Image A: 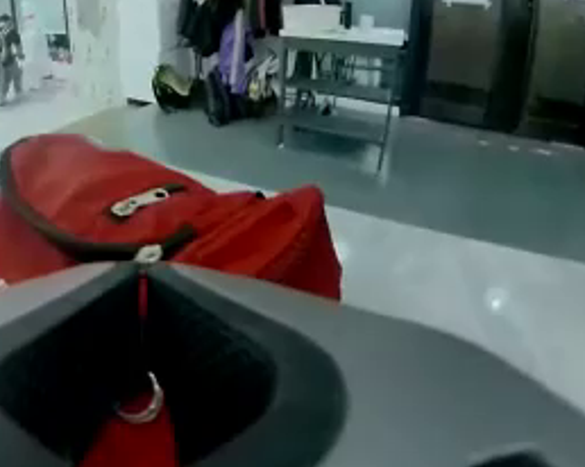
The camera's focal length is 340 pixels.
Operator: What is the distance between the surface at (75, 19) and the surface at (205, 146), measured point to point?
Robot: Going straight from the surface at (75, 19) to the surface at (205, 146) covers 2.1 metres.
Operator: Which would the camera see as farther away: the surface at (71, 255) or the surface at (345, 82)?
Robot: Of the surface at (71, 255) and the surface at (345, 82), the one with the larger depth is the surface at (345, 82).
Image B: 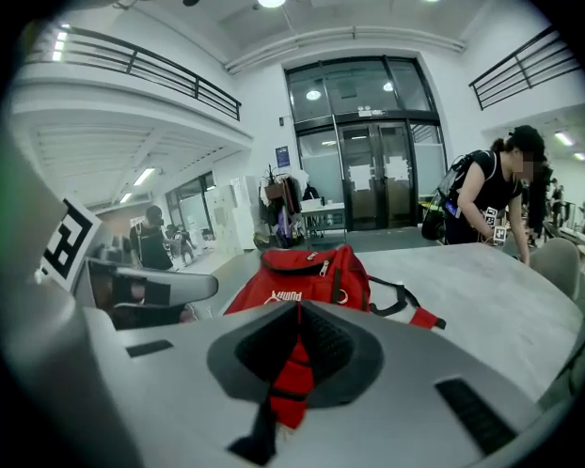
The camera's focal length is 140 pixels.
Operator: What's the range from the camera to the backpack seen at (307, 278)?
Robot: The picture puts the backpack seen at (307, 278) at a depth of 0.3 metres.
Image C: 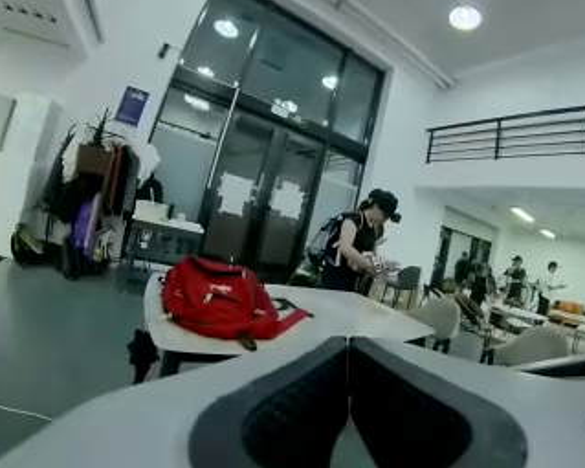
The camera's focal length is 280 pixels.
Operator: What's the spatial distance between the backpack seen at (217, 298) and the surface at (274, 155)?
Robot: Going straight from the backpack seen at (217, 298) to the surface at (274, 155) covers 3.6 metres.
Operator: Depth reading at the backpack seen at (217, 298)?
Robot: In camera coordinates, the backpack seen at (217, 298) has a depth of 0.9 metres.
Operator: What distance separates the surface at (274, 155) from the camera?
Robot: Measured from the camera, the surface at (274, 155) is 4.2 metres away.
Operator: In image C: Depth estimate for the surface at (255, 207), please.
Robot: In camera coordinates, the surface at (255, 207) has a depth of 4.2 metres.
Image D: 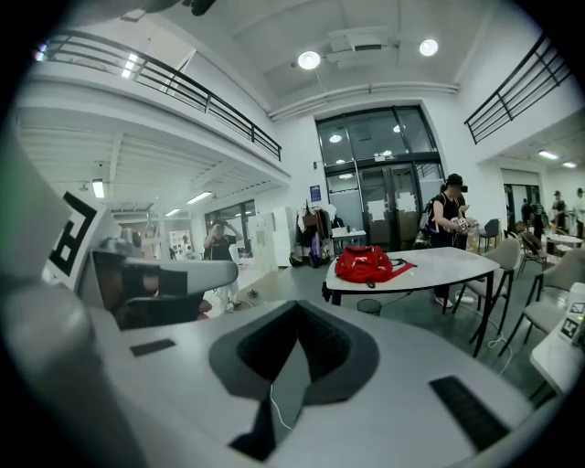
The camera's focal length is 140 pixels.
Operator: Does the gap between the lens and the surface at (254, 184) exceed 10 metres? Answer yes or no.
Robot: no
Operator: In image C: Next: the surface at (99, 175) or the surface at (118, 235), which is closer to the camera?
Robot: Checking the surface at (99, 175) against the surface at (118, 235), the one with less depth is the surface at (99, 175).
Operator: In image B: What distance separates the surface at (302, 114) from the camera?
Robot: The distance between the lens and the surface at (302, 114) is 2.7 metres.
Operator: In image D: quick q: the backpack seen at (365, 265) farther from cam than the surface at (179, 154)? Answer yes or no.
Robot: no
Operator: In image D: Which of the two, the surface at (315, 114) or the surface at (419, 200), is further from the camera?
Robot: Comparing the surface at (315, 114) with the surface at (419, 200), the object at greater depth is the surface at (315, 114).
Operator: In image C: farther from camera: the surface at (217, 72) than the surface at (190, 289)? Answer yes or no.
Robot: yes
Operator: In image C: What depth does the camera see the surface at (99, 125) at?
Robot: The range from the camera to the surface at (99, 125) is 2.5 metres.
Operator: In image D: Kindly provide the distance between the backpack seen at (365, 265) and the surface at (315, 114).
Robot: Measured in 3D, the distance from the backpack seen at (365, 265) to the surface at (315, 114) is 4.7 metres.
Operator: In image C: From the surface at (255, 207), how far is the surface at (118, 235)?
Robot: The actual distance between the surface at (255, 207) and the surface at (118, 235) is close to 1.9 metres.
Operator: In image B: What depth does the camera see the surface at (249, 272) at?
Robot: The picture puts the surface at (249, 272) at a depth of 2.2 metres.
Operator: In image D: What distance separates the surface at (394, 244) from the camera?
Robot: From where the picture was taken, the surface at (394, 244) is about 3.3 metres away.
